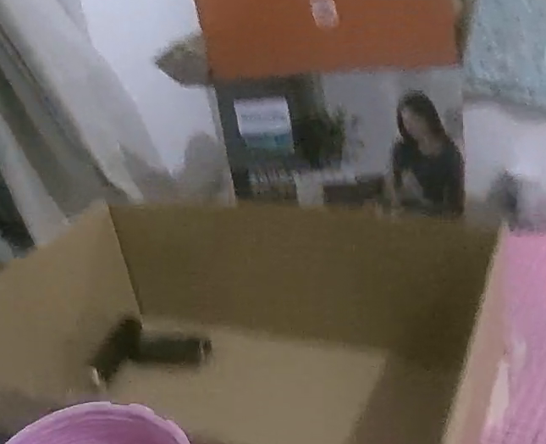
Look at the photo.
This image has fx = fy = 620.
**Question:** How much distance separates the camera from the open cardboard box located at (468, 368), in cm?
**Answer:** 25.5 centimetres

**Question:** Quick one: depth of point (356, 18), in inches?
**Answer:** 39.3 inches

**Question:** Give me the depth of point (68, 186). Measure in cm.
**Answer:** 143.2 centimetres

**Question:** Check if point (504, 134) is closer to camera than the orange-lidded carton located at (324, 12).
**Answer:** no

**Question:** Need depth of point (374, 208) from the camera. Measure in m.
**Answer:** 1.154 metres

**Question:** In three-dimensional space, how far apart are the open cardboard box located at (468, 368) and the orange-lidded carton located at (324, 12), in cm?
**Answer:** 85.3 centimetres

